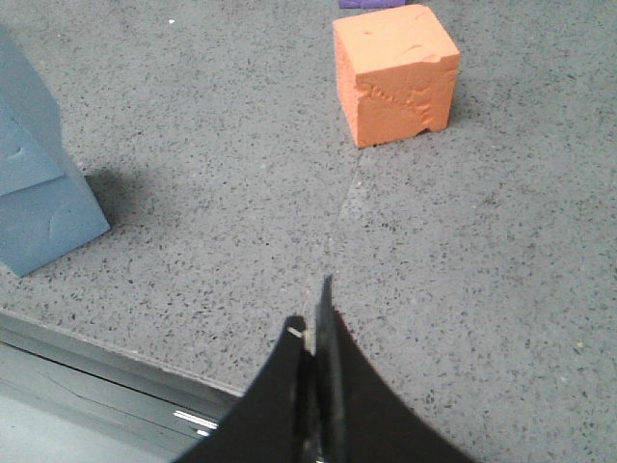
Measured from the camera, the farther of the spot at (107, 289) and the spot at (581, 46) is the spot at (581, 46).
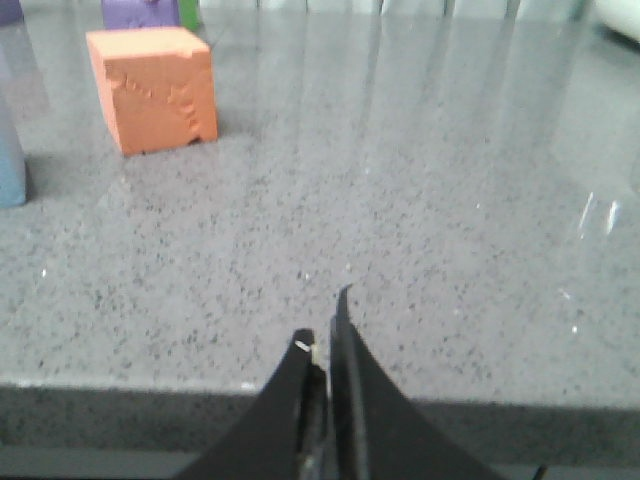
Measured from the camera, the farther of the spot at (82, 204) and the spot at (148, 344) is the spot at (82, 204).
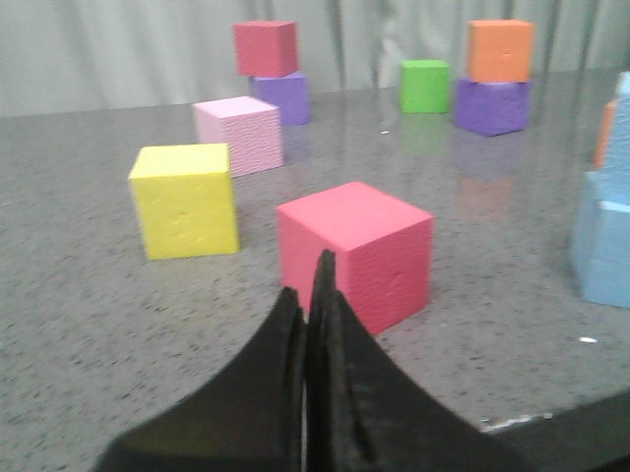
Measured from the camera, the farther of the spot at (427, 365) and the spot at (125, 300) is the spot at (125, 300).
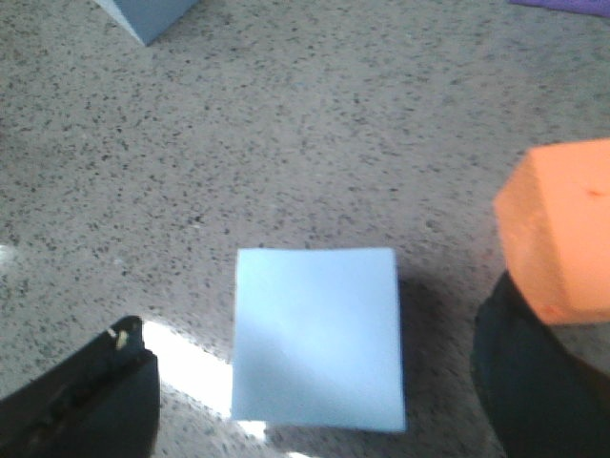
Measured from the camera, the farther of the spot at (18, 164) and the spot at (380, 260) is the spot at (18, 164).
